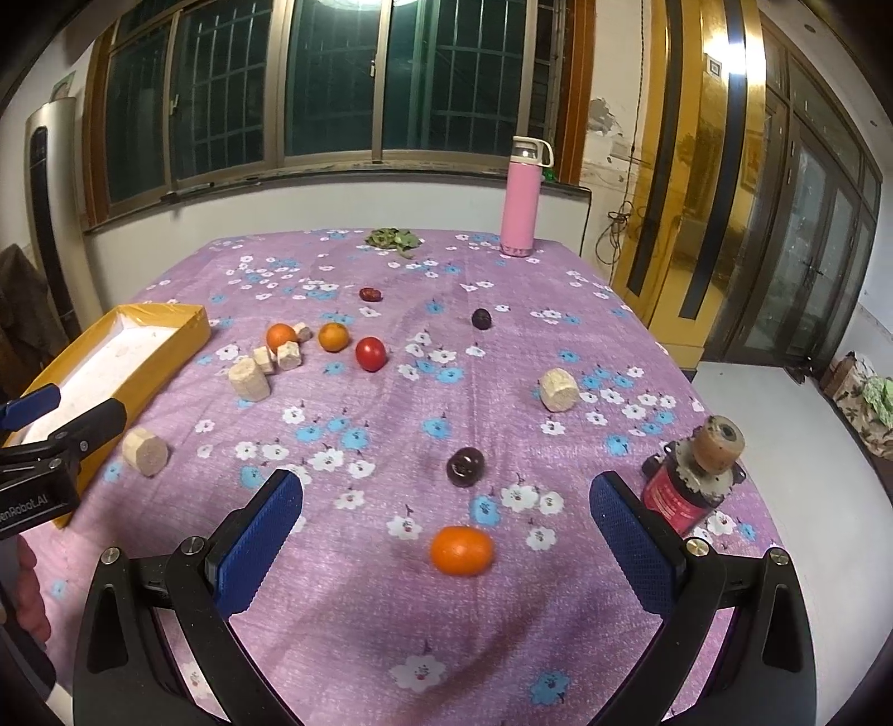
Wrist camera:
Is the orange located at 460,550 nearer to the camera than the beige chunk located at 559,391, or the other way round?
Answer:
The orange.
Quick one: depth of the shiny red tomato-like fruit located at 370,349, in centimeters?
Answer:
30.9 cm.
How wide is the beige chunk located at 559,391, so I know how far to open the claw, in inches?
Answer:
1.3 in.
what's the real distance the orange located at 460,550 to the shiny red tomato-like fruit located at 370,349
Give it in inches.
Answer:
8.0 in.
